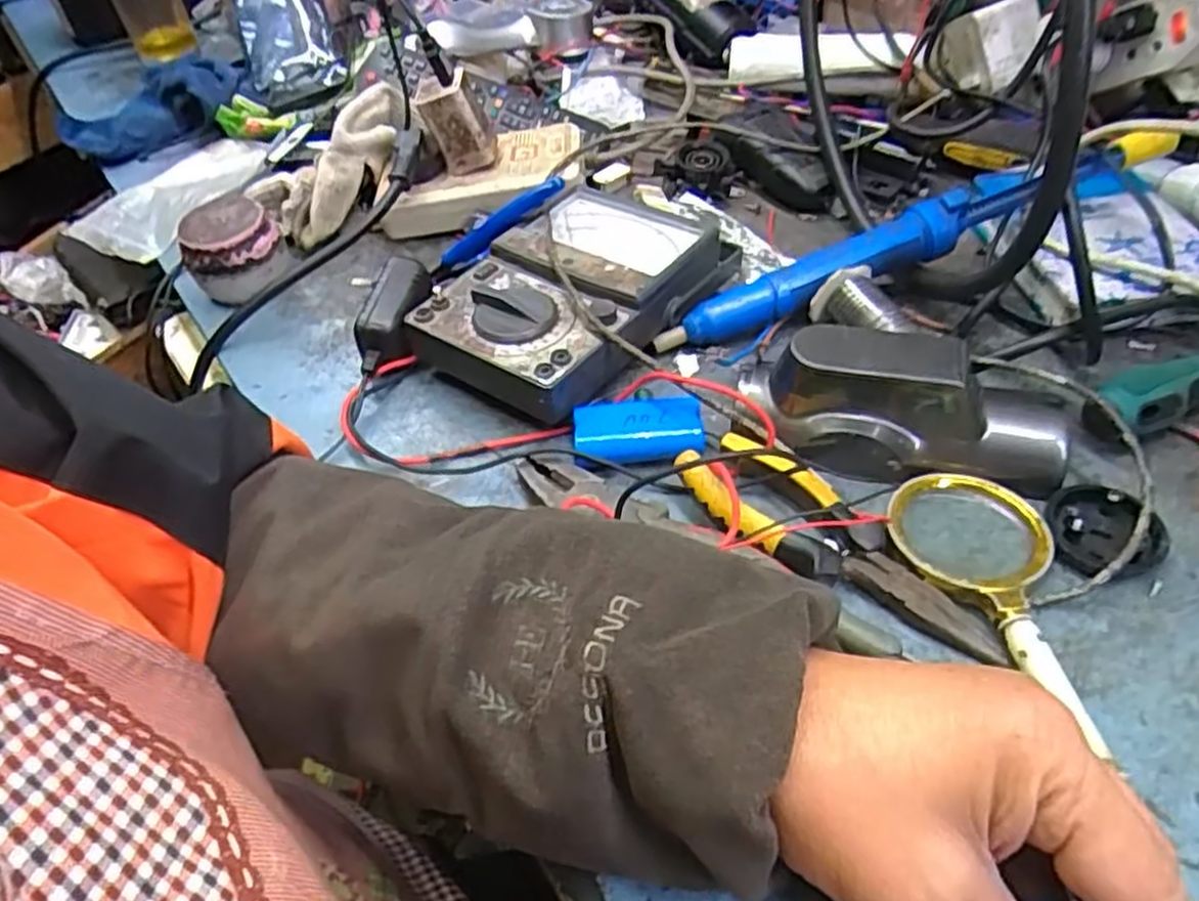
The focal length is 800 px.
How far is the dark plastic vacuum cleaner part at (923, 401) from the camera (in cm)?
38.8
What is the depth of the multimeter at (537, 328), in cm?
47.8
